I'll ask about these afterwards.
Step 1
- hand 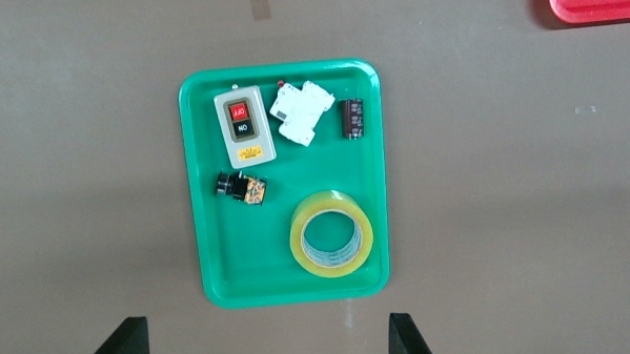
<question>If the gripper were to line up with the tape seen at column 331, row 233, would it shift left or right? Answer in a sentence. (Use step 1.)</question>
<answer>Horizontally, the tape seen at column 331, row 233 is offset from the gripper to the right.</answer>
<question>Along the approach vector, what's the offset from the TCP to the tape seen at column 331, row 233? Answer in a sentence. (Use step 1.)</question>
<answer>Looking down the gripper's axis, the fingertips are behind the tape seen at column 331, row 233 by 43 cm.</answer>
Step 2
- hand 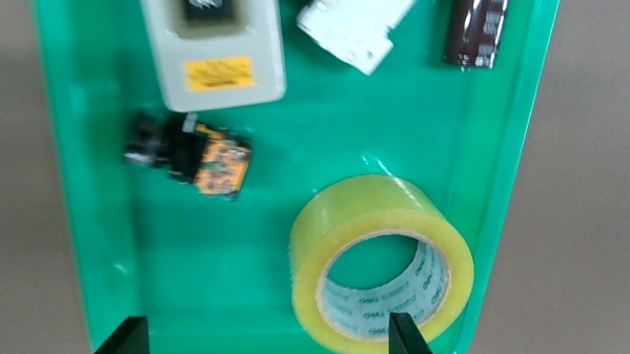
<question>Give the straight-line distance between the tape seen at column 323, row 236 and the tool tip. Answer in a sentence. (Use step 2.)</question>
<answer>Measured at the fingertips, my distance to the tape seen at column 323, row 236 is 8 cm.</answer>
